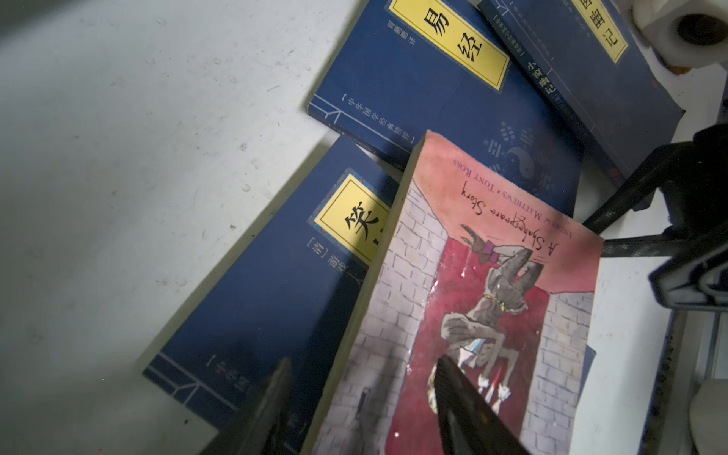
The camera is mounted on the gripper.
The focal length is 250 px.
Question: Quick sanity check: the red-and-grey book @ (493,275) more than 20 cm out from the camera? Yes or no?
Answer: no

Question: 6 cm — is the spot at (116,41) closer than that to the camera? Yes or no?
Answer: no

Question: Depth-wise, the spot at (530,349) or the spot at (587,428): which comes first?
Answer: the spot at (530,349)

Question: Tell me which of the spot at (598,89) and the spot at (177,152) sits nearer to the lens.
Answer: the spot at (177,152)

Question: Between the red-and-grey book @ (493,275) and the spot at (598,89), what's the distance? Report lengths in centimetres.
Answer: 17.6 cm

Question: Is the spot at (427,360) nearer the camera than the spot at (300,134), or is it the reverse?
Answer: the spot at (427,360)

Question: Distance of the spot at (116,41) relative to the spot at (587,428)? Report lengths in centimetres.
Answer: 33.5 cm

